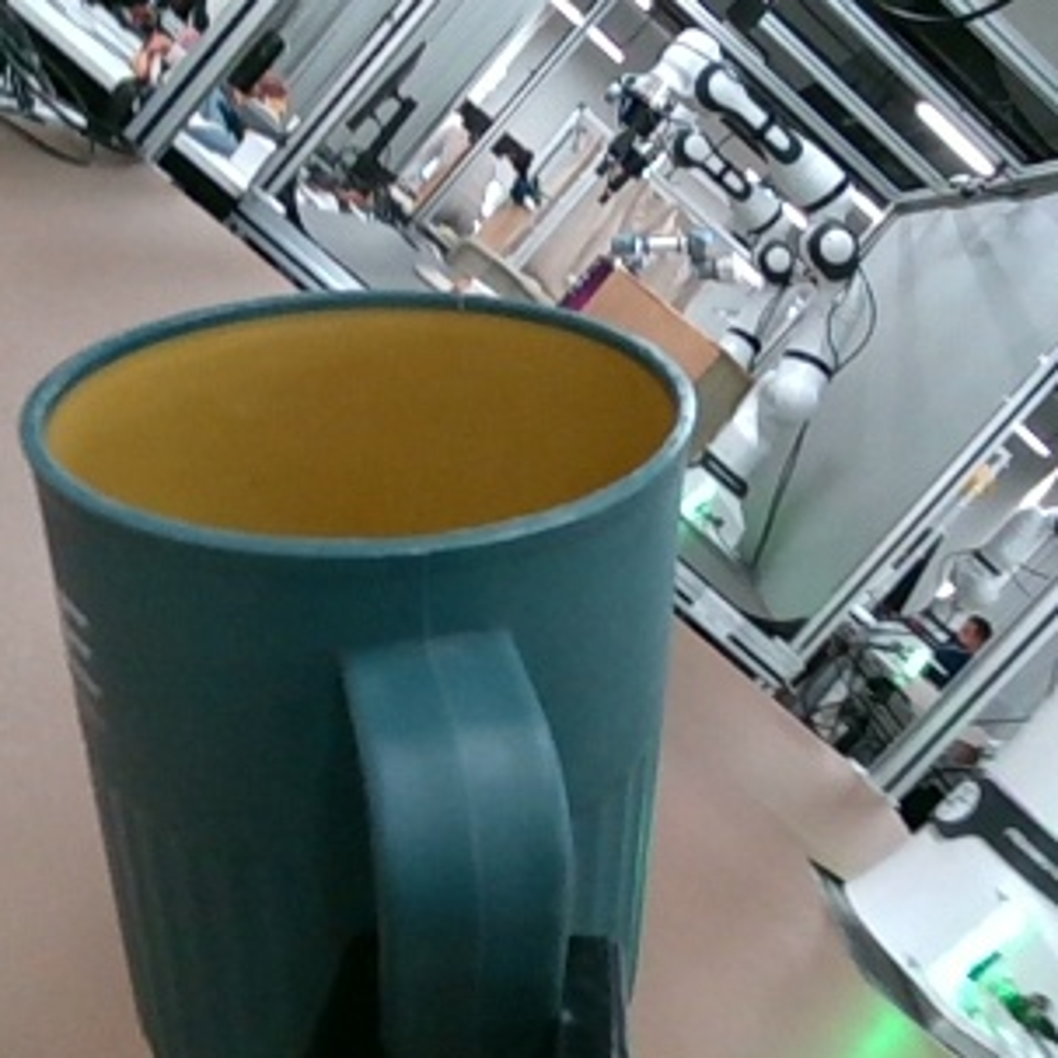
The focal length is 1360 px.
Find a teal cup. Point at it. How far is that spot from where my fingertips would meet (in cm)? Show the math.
Where the fingertips would meet: pixel (477, 1015), depth ≈ 16.4 cm
Teal cup: pixel (291, 577), depth ≈ 12.9 cm
Ahead = object depth - fingertip depth = 12.9 - 16.4 = -3.5 cm
Right of the fingertips ≈ -1.6 cm
Down from the fingertips ≈ -5.5 cm
Straight-line distance = sqrt(ahead^2 + right^2 + down^2) = sqrt((-3.5)^2 + (-1.6)^2 + (-5.5)^2) = 6.7 cm
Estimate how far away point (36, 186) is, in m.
1.036
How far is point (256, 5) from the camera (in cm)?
146.3
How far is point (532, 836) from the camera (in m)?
0.124
